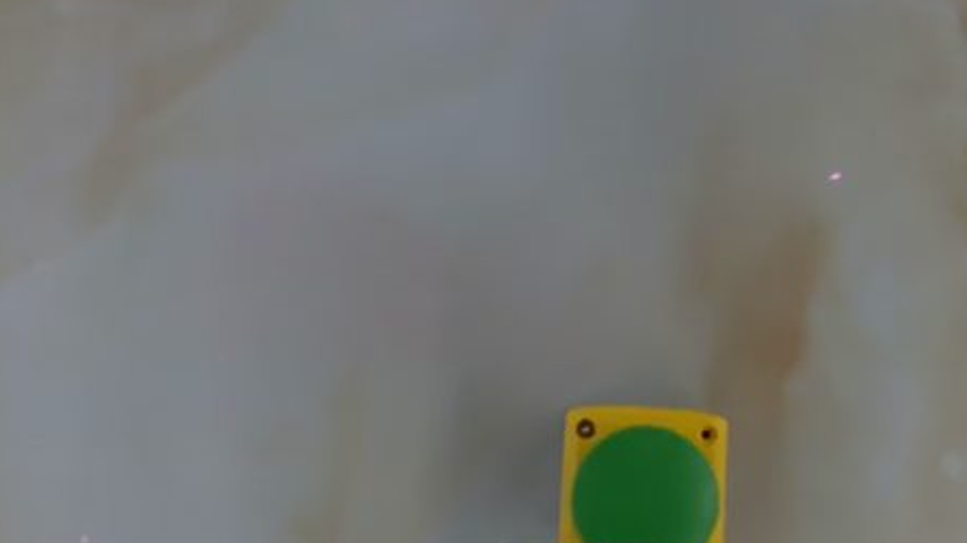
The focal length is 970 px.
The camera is 481 mm above the tabletop.
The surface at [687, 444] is 81 mm above the tabletop.
